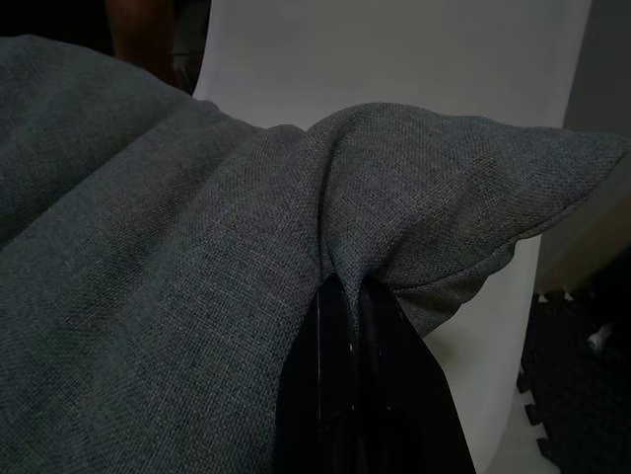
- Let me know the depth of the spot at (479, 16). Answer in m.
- I'd say 0.380 m.
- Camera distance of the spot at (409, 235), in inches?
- Around 4.1 in.
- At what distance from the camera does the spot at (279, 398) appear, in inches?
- Around 2.8 in.
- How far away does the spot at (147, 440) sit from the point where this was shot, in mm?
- Its depth is about 81 mm.
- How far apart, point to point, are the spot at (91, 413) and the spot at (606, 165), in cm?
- Approximately 14.2 cm.
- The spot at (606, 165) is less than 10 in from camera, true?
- yes
